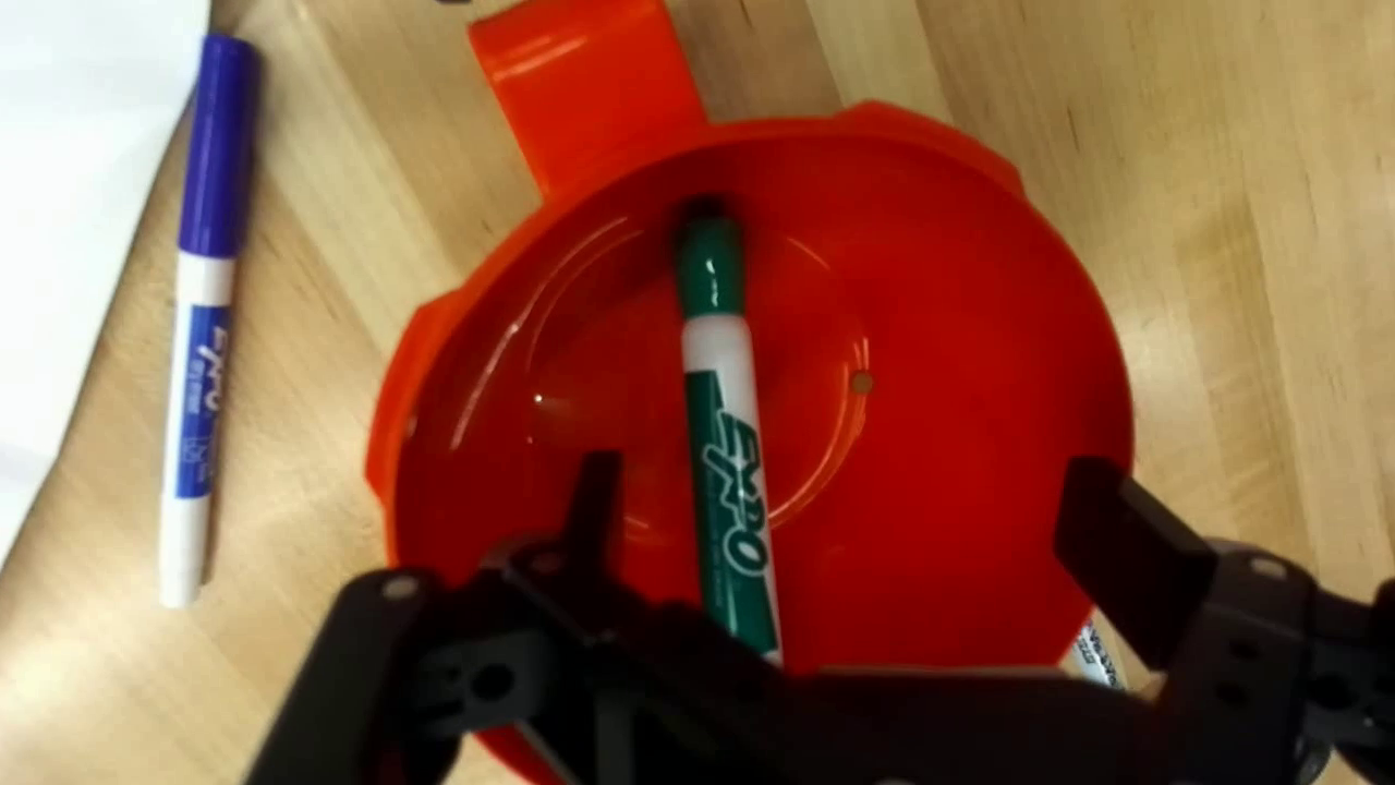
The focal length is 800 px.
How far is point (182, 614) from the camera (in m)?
0.214
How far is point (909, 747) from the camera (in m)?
0.078
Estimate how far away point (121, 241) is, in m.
0.181
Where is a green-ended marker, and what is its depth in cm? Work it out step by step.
Location: (719, 369)
Opposite edges: (689, 436), (758, 430)
Apparent size = sqrt((758 - 689)^2 + (436 - 430)^2) = 69 px
Actual size: about 1.6 cm
Distance from the camera = focal length * actual size / apparent size = 800 * 1.6 / 69 = 18.6 cm
